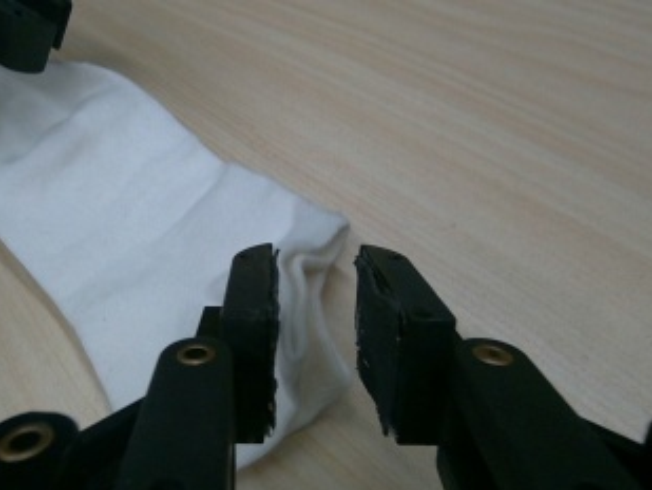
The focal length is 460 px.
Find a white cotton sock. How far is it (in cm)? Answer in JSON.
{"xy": [117, 205], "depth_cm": 17.8}
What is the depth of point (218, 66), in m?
0.22
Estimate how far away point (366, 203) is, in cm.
16.6
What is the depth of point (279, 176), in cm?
17.8
